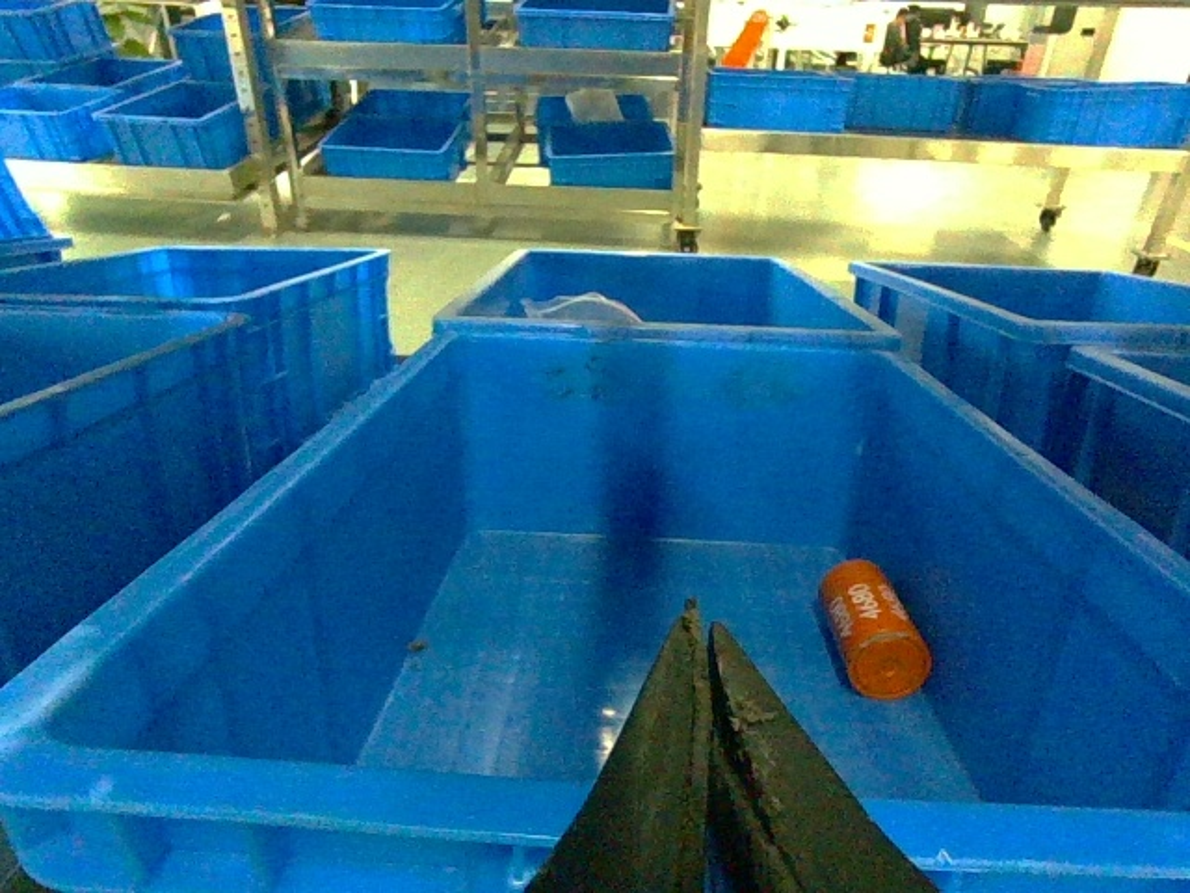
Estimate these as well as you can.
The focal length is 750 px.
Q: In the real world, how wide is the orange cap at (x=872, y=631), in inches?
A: Approximately 1.7 in.
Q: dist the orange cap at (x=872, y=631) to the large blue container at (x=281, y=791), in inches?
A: Approximately 13.0 in.
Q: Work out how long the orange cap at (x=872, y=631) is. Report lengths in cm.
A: Approximately 8.8 cm.
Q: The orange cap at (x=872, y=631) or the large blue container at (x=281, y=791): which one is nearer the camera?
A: The large blue container.
